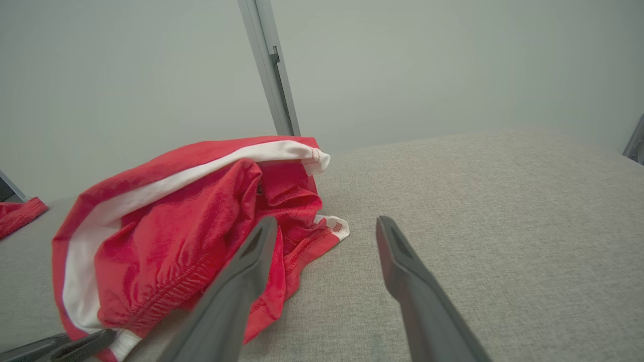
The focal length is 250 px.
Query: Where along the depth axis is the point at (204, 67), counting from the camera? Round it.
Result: 24 inches
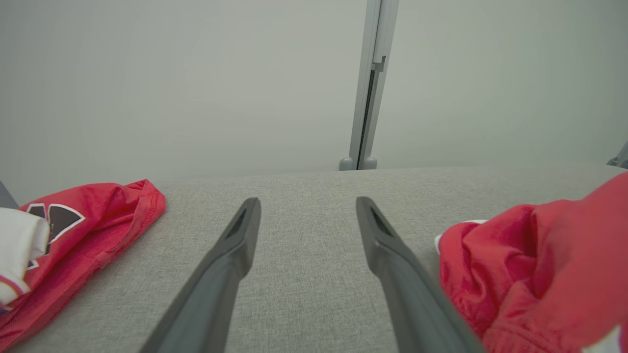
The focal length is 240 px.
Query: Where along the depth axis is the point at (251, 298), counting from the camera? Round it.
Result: 7 inches
